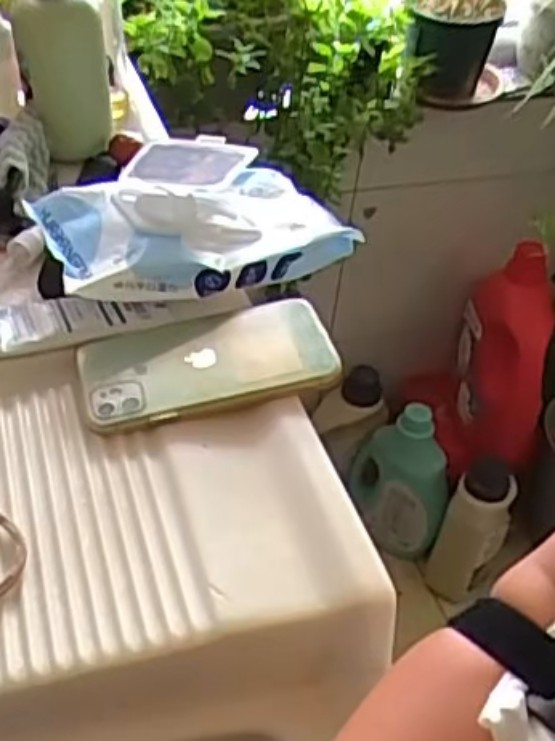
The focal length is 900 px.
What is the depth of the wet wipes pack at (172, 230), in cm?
60.8
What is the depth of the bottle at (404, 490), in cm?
164.1
